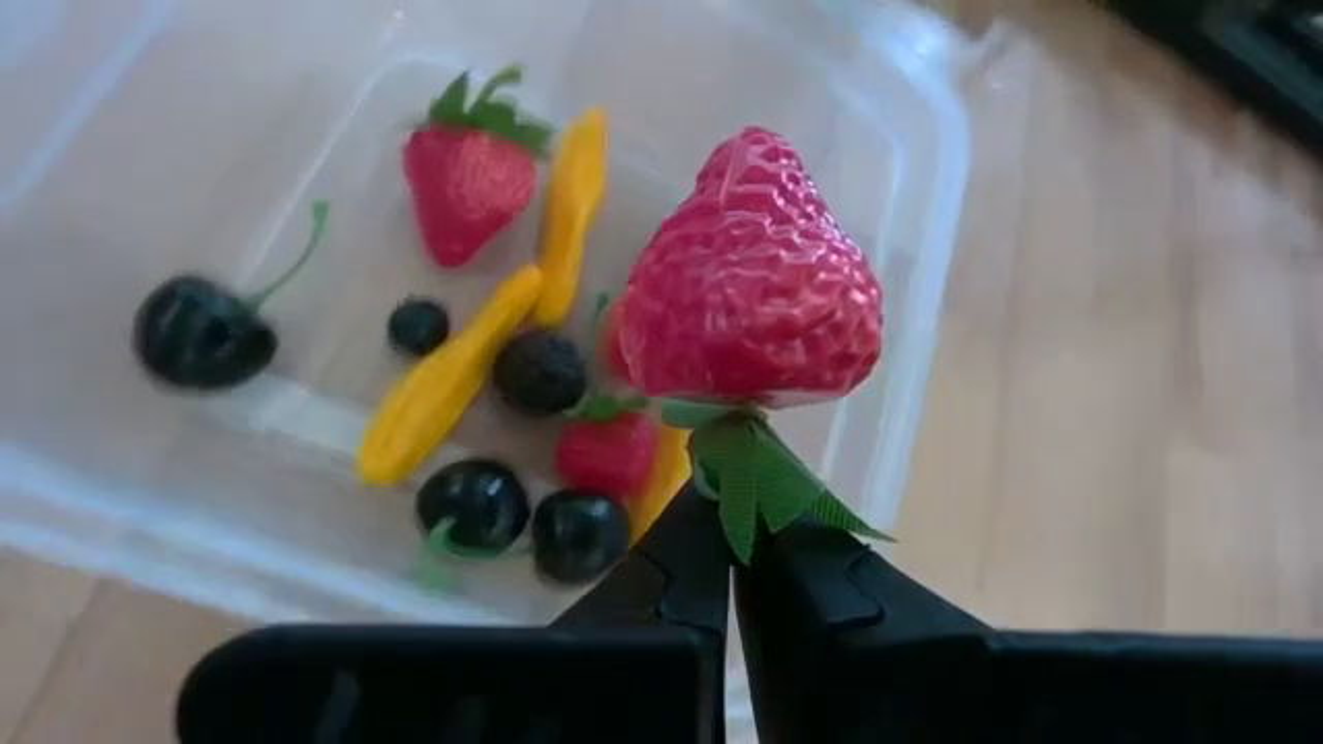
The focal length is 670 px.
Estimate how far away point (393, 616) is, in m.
0.153
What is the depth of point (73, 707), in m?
0.128
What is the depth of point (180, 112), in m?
0.159
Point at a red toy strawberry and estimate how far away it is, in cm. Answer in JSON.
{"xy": [476, 147], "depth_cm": 15.6}
